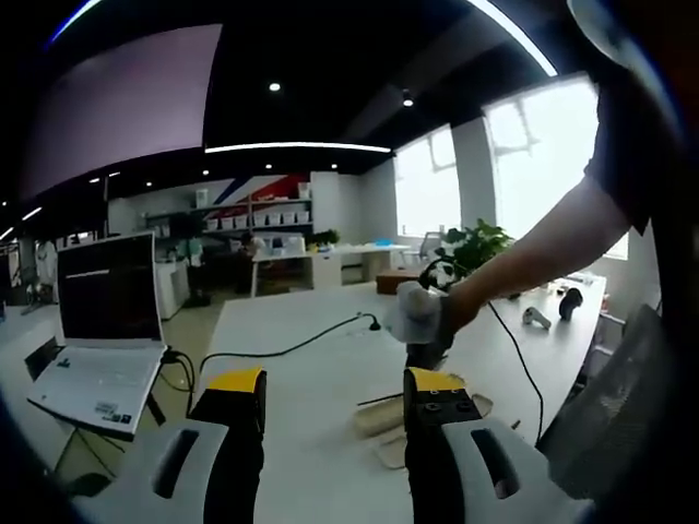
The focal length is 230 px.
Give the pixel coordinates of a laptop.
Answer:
[104,350]

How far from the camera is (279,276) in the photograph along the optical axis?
182.22 inches

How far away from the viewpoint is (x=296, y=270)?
4763mm

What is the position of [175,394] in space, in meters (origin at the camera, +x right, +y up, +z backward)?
(-1.474, -1.111, -1.357)

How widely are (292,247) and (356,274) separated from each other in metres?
1.766

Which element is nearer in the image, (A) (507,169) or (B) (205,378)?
(B) (205,378)

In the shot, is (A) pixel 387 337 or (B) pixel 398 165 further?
(B) pixel 398 165

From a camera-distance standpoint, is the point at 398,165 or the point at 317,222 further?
the point at 317,222

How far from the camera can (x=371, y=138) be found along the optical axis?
4.270 meters

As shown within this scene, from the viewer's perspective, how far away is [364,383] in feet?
1.509

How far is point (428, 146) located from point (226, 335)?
4.463 metres

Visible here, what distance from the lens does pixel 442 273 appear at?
3.563 ft

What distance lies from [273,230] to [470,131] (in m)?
4.804

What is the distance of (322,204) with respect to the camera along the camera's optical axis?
5.918 m

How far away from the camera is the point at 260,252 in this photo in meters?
3.630

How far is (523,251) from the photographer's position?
0.757ft

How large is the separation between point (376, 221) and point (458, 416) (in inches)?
232.27

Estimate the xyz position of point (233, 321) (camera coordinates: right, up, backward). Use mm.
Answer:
(-454, -223, -838)
